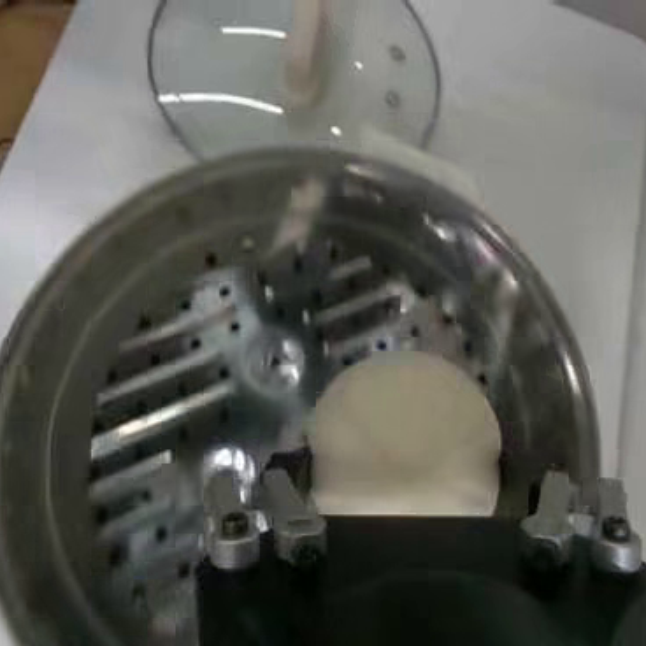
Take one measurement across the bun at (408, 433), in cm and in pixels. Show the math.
Physical size ≈ 7.4 cm
Opposite edges: (313, 433), (499, 433)
Apparent size = 499 − 313 = 186 px
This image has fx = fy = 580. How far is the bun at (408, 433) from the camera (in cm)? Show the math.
Distance = focal length × physical size ÷ apparent size = 580 × 7.4 ÷ 186 = 23.1 cm
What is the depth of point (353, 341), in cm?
36.0
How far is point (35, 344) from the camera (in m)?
0.267
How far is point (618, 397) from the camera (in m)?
0.562
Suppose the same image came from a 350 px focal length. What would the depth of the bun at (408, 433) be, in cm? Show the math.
Distance = focal length × physical size ÷ apparent size = 350 × 7.4 ÷ 186 = 13.9 cm
